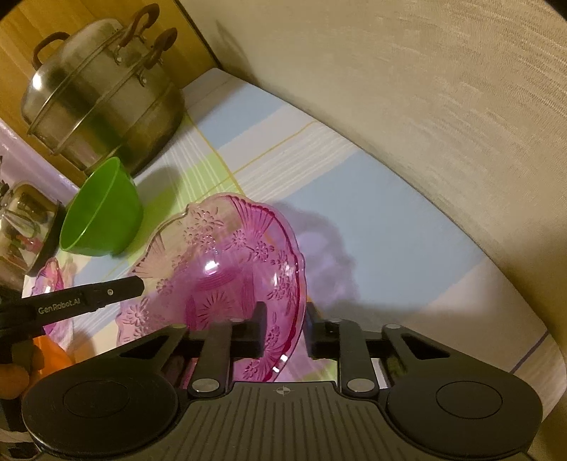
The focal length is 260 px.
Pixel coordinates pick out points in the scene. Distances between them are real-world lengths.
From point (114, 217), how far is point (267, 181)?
7.31 inches

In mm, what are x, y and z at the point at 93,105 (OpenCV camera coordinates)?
(-277, -205, 273)

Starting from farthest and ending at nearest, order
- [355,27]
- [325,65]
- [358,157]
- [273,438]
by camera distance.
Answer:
1. [358,157]
2. [325,65]
3. [355,27]
4. [273,438]

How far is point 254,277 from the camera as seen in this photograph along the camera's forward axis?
176 millimetres

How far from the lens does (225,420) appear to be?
0.148 ft

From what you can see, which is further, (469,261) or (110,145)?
(110,145)

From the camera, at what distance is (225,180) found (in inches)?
11.23

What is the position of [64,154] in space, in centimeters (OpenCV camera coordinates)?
(-38.9, -16.2, 33.2)

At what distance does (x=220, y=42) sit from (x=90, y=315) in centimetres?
52.1

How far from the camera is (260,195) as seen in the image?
9.96 inches

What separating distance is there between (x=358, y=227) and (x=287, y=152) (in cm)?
12.1

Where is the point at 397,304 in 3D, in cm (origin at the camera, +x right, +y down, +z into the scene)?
(7.5, 3.9, 15.9)

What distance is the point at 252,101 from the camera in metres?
0.349

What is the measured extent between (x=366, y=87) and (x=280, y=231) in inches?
4.90

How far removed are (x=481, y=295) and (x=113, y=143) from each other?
484 millimetres

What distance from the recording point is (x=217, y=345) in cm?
7.6

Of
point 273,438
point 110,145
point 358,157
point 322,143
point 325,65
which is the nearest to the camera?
point 273,438

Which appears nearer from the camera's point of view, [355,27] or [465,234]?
[355,27]

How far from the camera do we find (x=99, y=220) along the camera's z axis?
0.245m

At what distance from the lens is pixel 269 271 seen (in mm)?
163

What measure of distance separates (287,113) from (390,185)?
0.173 metres

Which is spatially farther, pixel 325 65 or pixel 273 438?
pixel 325 65

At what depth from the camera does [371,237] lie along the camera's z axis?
0.188m
